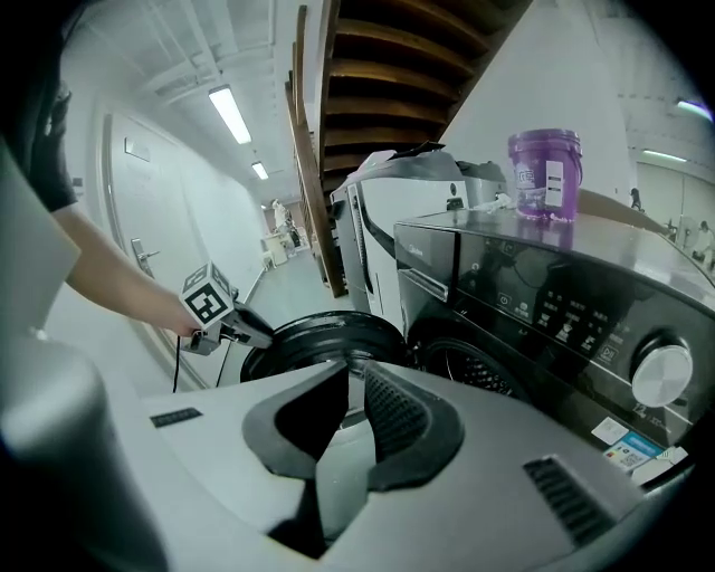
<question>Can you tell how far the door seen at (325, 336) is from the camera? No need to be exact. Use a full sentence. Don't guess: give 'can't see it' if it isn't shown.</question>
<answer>The camera's distance to the door seen at (325, 336) comes out to 33cm.</answer>
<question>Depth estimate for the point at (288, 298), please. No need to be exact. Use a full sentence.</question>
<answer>The distance from the camera to the point at (288, 298) is 211cm.</answer>
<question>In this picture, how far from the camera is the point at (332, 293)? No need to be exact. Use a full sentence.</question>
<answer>The point at (332, 293) sits 187cm from the camera.</answer>
